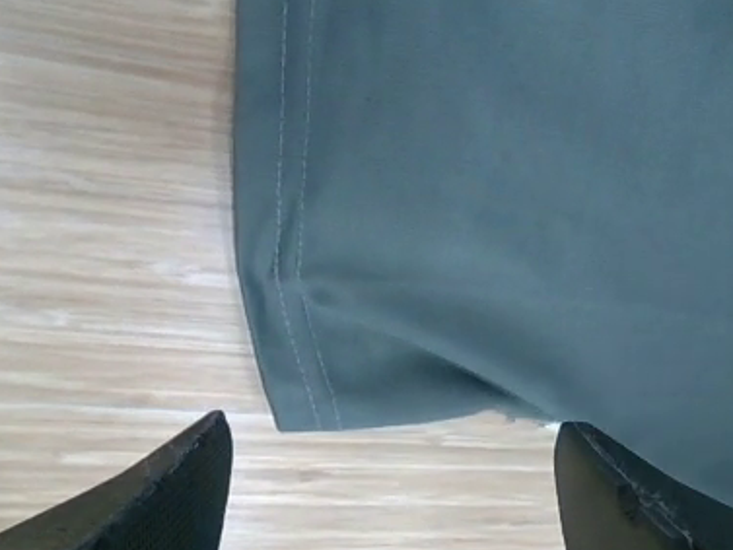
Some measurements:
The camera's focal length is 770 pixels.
Looking at this photo, what's the depth of the spot at (242, 510)? 0.268m.
From this vantage point, how far off is the spot at (543, 86)? 0.221m.
Pick the farther one: the spot at (691, 0) or the spot at (446, 403). The spot at (446, 403).
ok so the spot at (14, 162) and the spot at (177, 514), which one is further away from the camera in this shot The spot at (14, 162).
Compute the depth of the spot at (467, 488) in camera coordinates. 0.284m.
